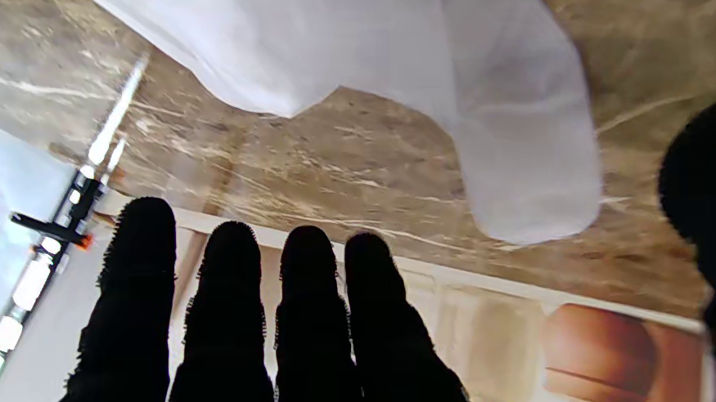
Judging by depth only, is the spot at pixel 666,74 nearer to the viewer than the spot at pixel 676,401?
yes

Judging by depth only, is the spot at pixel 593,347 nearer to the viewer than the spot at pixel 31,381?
yes

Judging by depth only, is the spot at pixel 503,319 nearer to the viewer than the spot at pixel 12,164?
yes

